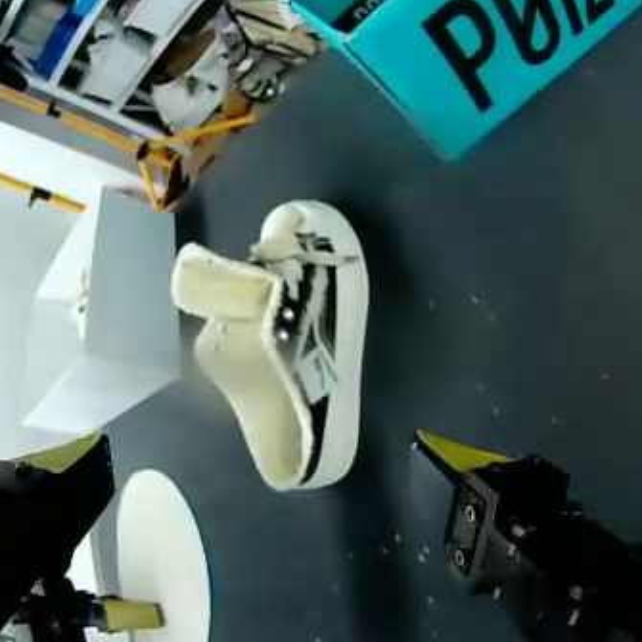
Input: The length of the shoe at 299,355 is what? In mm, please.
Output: Best guess, 203 mm.
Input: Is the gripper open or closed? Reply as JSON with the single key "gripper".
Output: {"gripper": "open"}
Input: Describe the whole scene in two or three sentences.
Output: A cream and black shoe with a thick white sole lies on a dark grey surface, between and beyond two black gripper fingers with yellow tips. A turquoise box with large black lettering is at the top right, and a white box-like object and a round white disc are on the left. Cluttered shelves and yellow bars can be seen in the upper left background.
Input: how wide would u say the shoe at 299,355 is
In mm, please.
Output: Maybe 138 mm.
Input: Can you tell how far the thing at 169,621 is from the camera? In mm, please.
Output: 216 mm or so.
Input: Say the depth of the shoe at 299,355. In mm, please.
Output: Close to 291 mm.
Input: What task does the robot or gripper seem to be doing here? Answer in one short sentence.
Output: It seems to be getting ready to pick up or handle a shoe.
